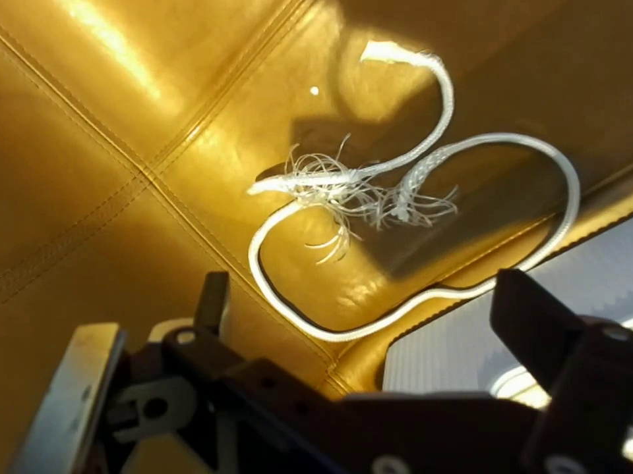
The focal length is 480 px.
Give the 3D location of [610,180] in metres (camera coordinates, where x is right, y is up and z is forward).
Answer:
(0.182, 0.035, 0.318)

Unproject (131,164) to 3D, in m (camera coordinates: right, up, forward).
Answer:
(-0.141, 0.055, 0.360)

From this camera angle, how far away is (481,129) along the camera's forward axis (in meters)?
0.32

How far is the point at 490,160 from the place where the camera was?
1.072ft

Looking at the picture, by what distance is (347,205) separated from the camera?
35.4cm

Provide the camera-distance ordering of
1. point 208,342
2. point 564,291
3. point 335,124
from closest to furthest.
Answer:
point 208,342 < point 564,291 < point 335,124

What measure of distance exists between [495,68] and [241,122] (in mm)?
170

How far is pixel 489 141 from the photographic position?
32.2 centimetres

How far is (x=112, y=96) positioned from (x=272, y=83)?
0.12m

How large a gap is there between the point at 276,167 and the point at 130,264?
12.6 centimetres

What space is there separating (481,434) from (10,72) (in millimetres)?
366

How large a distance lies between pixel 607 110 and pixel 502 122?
0.06 meters

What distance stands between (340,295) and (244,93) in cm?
16.8

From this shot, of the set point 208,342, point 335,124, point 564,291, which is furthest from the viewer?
point 335,124

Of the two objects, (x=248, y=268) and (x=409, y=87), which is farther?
(x=248, y=268)

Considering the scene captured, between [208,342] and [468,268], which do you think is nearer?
[208,342]

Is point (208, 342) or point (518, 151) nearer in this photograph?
point (208, 342)

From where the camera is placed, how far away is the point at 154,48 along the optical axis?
1.102 feet

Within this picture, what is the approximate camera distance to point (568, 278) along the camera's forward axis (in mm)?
305

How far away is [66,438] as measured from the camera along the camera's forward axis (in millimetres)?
78

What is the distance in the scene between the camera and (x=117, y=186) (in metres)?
0.35

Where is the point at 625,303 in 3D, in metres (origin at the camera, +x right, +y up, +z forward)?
(0.155, -0.034, 0.258)

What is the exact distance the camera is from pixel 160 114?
13.86 inches
